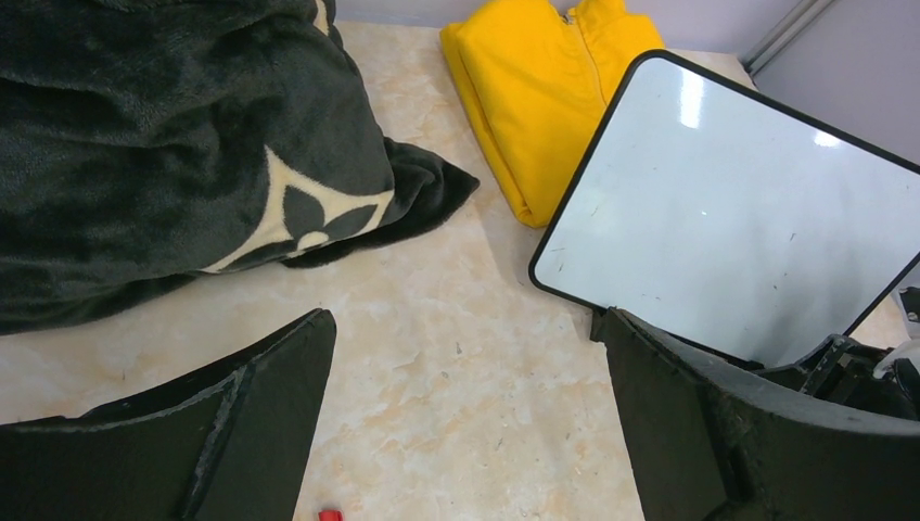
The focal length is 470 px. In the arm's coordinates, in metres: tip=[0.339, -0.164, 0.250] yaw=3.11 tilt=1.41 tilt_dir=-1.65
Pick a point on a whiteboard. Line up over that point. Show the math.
Whiteboard: pixel (732, 230)
Where the gripper would land: (376, 441)
Offset right in the picture ≈ 0.262 m
Offset up in the picture ≈ 0.158 m
Picture right, in the arm's axes = (cos(yaw), sin(yaw)) = (cos(3.11), sin(3.11)) = (-1.000, 0.032)
Picture up, in the arm's axes = (-sin(yaw), cos(yaw)) = (-0.032, -1.000)
Move = offset right * picture right + offset up * picture up = 0.262 * (-1.000, 0.032) + 0.158 * (-0.032, -1.000) = (-0.267, -0.150) m
New position = tip + move = (0.339, -0.164) + (-0.267, -0.150) = (0.072, -0.314) m
Distance to move = sqrt((-0.267)^2 + (-0.150)^2) = 0.306 m
Lined up before the move (within 0.02 m)? 0.306 >= 0.02, so no
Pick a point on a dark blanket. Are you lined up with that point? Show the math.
Dark blanket: pixel (200, 157)
Where the gripper would land: (376, 441)
Offset right in the picture ≈ -0.123 m
Offset up in the picture ≈ 0.111 m
Picture right, in the arm's axes = (cos(yaw), sin(yaw)) = (cos(3.11), sin(3.11)) = (-1.000, 0.032)
Picture up, in the arm's axes = (-sin(yaw), cos(yaw)) = (-0.032, -1.000)
Move = offset right * picture right + offset up * picture up = -0.123 * (-1.000, 0.032) + 0.111 * (-0.032, -1.000) = (0.119, -0.115) m
New position = tip + move = (0.339, -0.164) + (0.119, -0.115) = (0.458, -0.279) m
Distance to move = sqrt(0.119^2 + (-0.115)^2) = 0.165 m
Lined up (within 0.02 m)? 0.165 >= 0.02, so no
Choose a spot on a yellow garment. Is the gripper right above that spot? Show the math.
Yellow garment: pixel (538, 64)
Where the gripper would land: (376, 441)
Offset right in the picture ≈ 0.130 m
Offset up in the picture ≈ 0.387 m
Picture right, in the arm's axes = (cos(yaw), sin(yaw)) = (cos(3.11), sin(3.11)) = (-1.000, 0.032)
Picture up, in the arm's axes = (-sin(yaw), cos(yaw)) = (-0.032, -1.000)
Move = offset right * picture right + offset up * picture up = 0.130 * (-1.000, 0.032) + 0.387 * (-0.032, -1.000) = (-0.142, -0.383) m
New position = tip + move = (0.339, -0.164) + (-0.142, -0.383) = (0.197, -0.547) m
Distance to move = sqrt((-0.142)^2 + (-0.383)^2) = 0.408 m
Lined up (within 0.02 m)? 0.408 >= 0.02, so no
